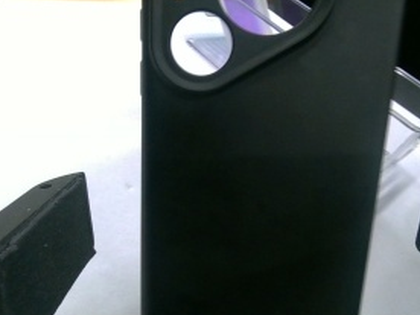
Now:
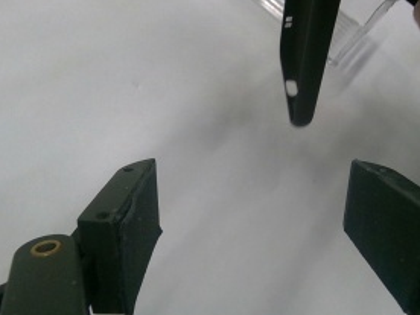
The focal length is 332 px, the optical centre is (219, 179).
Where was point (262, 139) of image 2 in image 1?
hidden
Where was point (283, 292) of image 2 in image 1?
out of view
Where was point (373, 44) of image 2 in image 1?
[409, 178]
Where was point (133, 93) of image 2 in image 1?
[121, 194]
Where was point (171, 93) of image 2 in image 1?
hidden
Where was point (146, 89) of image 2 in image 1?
[138, 191]
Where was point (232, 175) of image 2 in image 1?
hidden
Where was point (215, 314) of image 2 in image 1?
out of view
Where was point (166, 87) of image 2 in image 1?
hidden
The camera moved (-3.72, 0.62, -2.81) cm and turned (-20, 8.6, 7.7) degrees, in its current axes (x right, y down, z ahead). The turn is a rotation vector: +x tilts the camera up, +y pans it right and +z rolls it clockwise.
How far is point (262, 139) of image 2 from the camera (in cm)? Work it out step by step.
Same point in image 1: hidden, so can't triangulate
Depth by eye ≈ 23.7 cm
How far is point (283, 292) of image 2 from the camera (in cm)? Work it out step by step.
Same point in image 1: out of view, so can't triangulate
Depth by eye ≈ 19.1 cm
